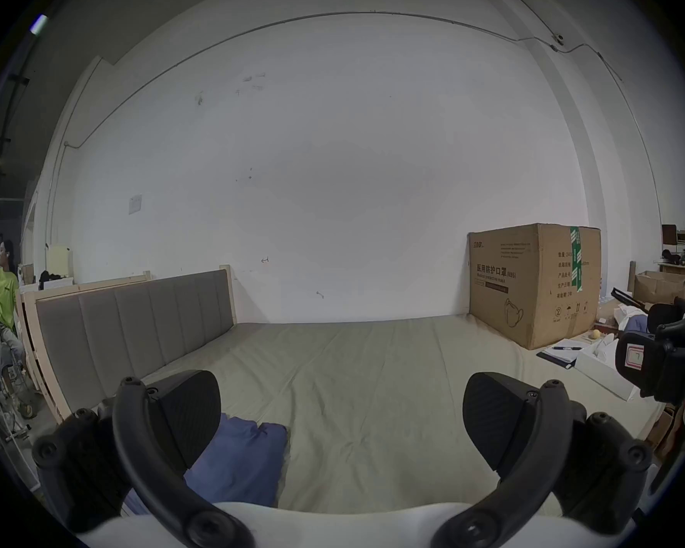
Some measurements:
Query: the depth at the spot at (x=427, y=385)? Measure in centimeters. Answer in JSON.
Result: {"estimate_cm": 56.9}
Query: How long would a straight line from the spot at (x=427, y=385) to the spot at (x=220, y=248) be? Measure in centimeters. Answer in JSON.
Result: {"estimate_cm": 138.4}
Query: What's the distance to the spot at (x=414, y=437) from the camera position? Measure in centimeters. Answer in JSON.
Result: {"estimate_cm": 37.6}
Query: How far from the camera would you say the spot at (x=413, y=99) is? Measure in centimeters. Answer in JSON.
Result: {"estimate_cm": 111.6}
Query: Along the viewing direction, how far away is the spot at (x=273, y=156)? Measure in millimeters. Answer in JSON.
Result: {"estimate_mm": 1225}
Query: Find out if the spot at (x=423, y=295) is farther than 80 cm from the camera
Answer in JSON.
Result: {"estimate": true}
